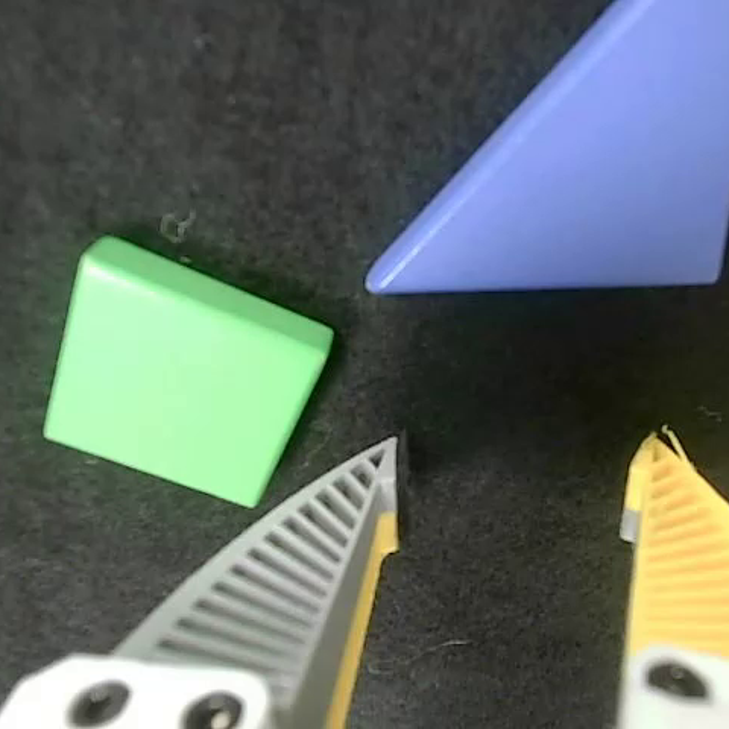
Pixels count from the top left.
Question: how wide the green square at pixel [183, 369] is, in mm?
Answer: ~35 millimeters

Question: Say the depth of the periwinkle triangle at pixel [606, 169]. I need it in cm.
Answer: ~8.3 centimeters

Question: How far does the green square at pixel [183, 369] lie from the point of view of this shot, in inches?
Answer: ~4.0 inches

